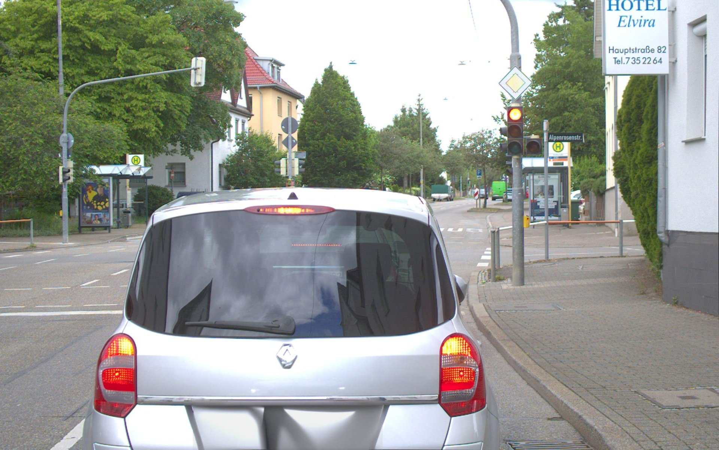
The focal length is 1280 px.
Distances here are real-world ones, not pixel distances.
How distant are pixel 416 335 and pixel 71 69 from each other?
58.1 metres

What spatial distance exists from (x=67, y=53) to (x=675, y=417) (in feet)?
185

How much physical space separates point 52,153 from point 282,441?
45827mm

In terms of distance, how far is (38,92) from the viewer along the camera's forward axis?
5270cm

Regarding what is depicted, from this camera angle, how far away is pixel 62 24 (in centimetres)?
6363

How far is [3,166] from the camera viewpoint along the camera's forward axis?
4944cm

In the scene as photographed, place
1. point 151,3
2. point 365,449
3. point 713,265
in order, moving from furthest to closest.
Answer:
point 151,3 > point 713,265 > point 365,449

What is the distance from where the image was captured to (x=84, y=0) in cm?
6428

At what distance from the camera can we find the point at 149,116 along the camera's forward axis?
62.0m

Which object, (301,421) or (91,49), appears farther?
(91,49)

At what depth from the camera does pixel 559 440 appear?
8.26 m

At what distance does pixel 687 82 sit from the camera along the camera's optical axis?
1606cm

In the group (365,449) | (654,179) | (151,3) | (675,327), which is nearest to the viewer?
(365,449)

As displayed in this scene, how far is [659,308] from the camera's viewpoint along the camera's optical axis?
53.2 ft

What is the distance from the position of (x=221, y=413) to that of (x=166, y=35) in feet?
196

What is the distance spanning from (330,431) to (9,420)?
4.71 meters

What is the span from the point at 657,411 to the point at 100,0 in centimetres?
5824

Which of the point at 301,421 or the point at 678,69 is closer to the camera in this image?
the point at 301,421

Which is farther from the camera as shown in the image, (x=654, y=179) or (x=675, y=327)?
(x=654, y=179)

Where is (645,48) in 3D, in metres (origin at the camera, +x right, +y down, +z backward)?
(3.58, -2.11, -15.94)

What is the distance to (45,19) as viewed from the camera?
6270cm

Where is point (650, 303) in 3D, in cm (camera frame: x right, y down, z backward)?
(386, 109, -1689)

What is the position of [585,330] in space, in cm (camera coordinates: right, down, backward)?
(244, 117, -1374)
